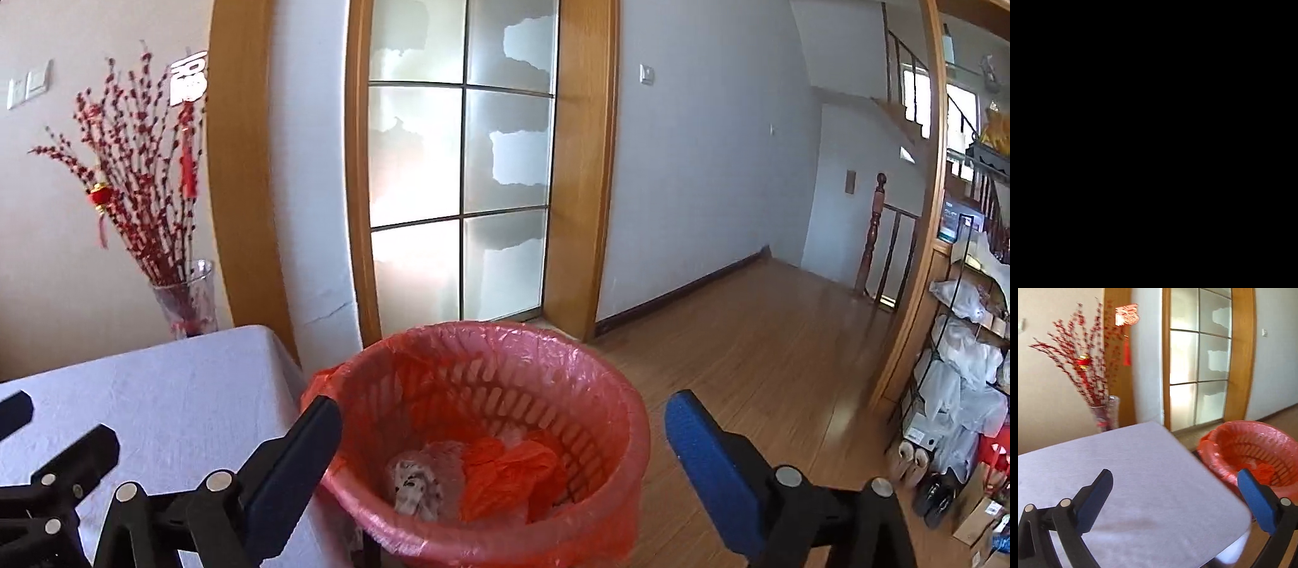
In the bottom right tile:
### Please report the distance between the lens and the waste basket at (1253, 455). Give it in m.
0.437 metres

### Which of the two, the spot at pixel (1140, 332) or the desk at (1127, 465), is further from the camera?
the spot at pixel (1140, 332)

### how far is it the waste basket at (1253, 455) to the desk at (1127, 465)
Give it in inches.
16.1 inches

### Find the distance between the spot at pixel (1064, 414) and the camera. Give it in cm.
80.6 centimetres

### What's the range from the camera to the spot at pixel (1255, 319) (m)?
0.992 metres

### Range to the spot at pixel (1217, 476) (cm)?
26.4 centimetres

